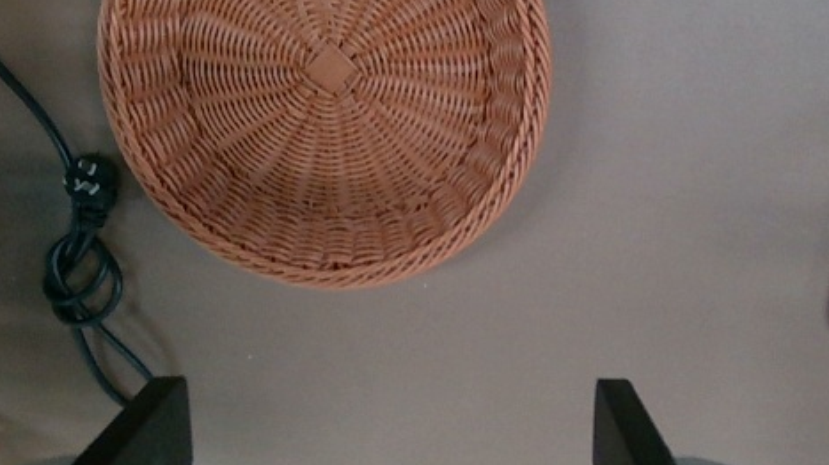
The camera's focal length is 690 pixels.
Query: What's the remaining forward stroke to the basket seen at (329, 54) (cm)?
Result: 32.6 centimetres
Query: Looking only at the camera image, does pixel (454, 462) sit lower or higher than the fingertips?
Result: lower
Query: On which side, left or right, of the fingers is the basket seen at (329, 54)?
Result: left
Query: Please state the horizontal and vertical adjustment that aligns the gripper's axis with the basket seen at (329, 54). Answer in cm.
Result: 6.8 centimetres left; 7.8 centimetres up
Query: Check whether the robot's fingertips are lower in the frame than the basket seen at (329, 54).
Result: yes
